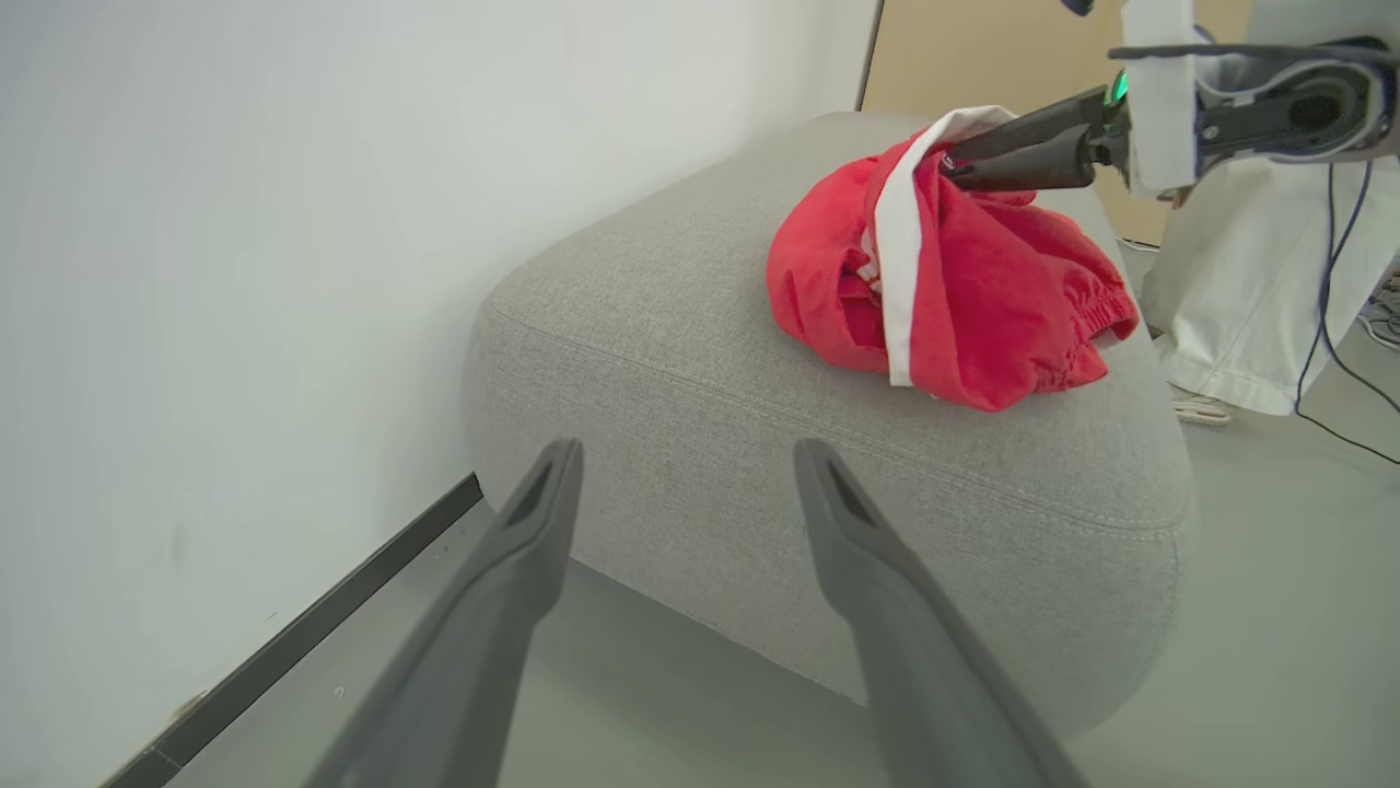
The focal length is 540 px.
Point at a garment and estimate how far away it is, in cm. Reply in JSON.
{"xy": [945, 288], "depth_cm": 27.2}
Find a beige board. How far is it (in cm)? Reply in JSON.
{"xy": [1008, 53], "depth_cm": 113.6}
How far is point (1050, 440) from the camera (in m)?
0.294
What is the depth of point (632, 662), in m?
0.506
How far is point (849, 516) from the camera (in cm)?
8.3
